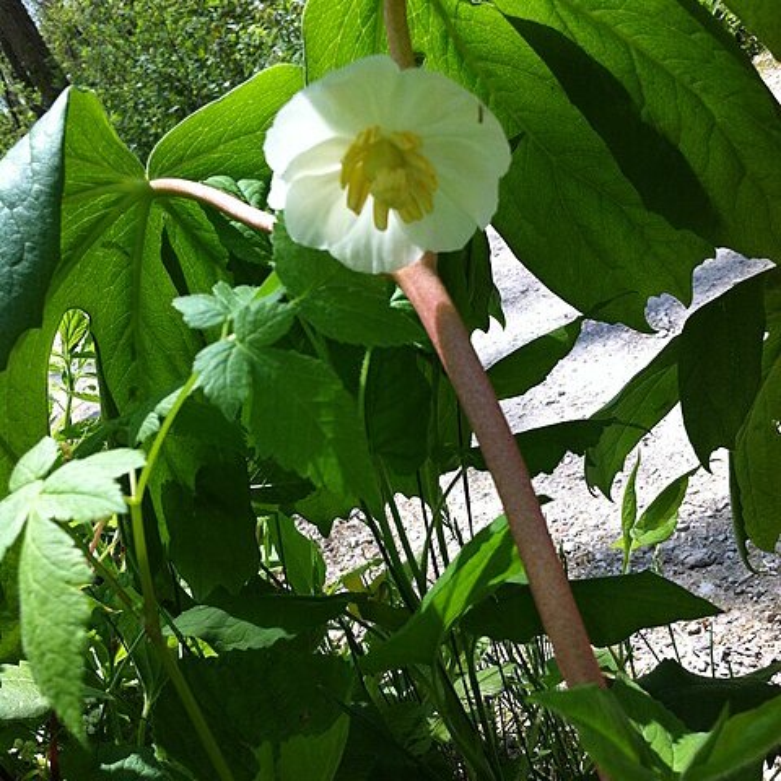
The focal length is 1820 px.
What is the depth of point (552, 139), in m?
0.541
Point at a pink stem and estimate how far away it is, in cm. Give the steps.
Pixel: (505, 472)
Opposite edges: (420, 261), (589, 680)
Span in pixels = sqrt((589 - 420)^2 + (680 - 261)^2) = 452 px
Actual span ≈ 9.0 cm
Distance = focal length * actual span / span in pixels = 1820 * 9.0 / 452 = 36.2 cm
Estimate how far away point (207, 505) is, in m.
0.520
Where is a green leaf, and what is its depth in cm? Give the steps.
Pixel: (596, 607)
Opposite edges: (466, 617), (716, 607)
Span in pixels = sqrt((716 - 466)^2 + (617 - 607)^2) = 250 px
Actual span ≈ 6.4 cm
Distance = focal length * actual span / span in pixels = 1820 * 6.4 / 250 = 46.6 cm
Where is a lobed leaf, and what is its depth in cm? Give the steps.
Pixel: (54, 617)
Opposite edges: (43, 518), (74, 734)
Span in pixels = sqrt((74 - 43)^2 + (734 - 518)^2) = 218 px
Actual span ≈ 4.1 cm
Distance = focal length * actual span / span in pixels = 1820 * 4.1 / 218 = 34.2 cm
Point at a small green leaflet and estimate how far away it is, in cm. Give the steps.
Pixel: (238, 347)
Opposite edges: (217, 405), (246, 287)
Span in pixels = sqrt((246 - 217)^2 + (405 - 287)^2) = 122 px
Actual span ≈ 2.5 cm
Distance = focal length * actual span / span in pixels = 1820 * 2.5 / 122 = 37.3 cm
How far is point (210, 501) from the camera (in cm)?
52.0
